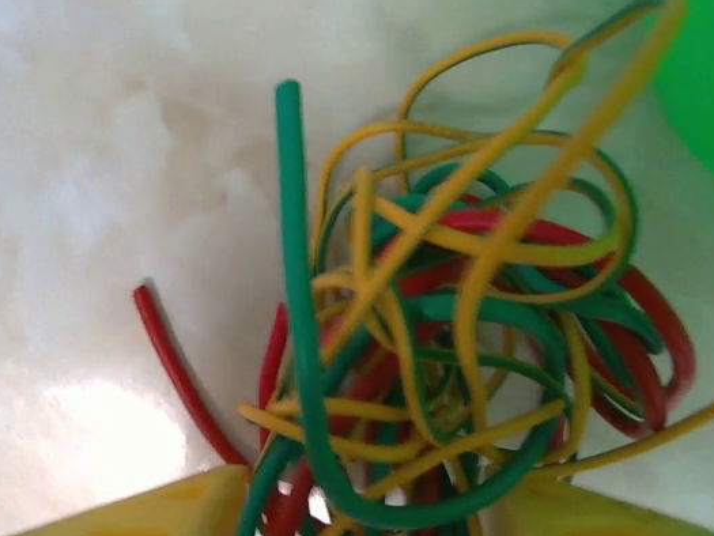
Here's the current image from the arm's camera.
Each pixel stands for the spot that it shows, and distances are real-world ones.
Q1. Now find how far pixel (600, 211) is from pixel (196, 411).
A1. about 8.7 cm

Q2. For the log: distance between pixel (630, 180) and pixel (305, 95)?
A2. about 6.4 cm

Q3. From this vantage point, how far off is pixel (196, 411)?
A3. about 10.4 cm

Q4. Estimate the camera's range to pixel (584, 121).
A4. about 9.2 cm

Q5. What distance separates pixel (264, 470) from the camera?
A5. about 8.0 cm

